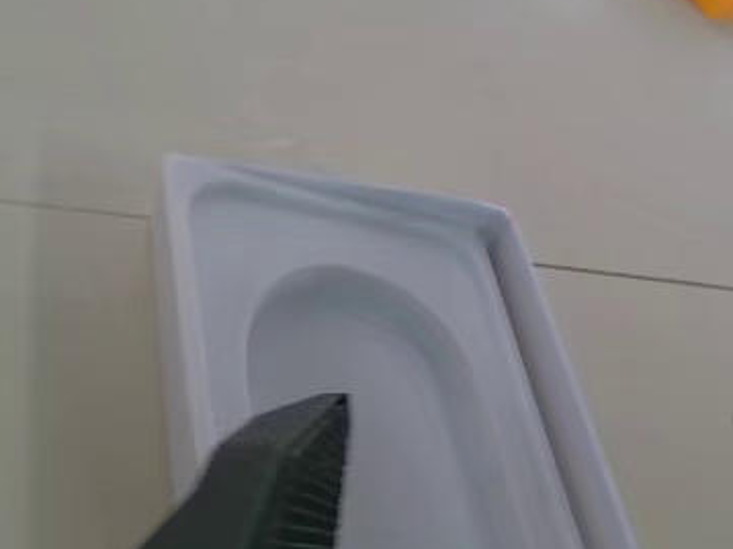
Give an estimate of the distance between the surface at (291,455) and the surface at (281,99). (Unit: centimeters) Format: JSON Answer: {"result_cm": 17.6}
distance the surface at (469,431) and the surface at (678,275)
(Unit: centimeters) Format: JSON Answer: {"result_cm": 12.1}
I want the one farther from the camera, the surface at (678,275) or the surface at (508,289). Format: JSON Answer: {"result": "surface at (678,275)"}
Give the depth of the surface at (703,312) relative to the camera. (Unit: centimeters) Format: JSON Answer: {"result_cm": 26.3}
